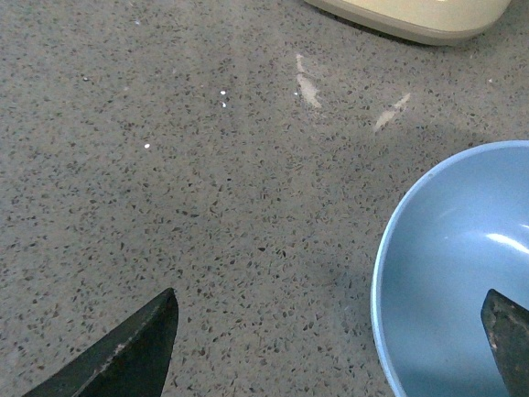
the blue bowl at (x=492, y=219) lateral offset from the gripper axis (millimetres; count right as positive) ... +90
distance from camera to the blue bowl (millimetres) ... 179
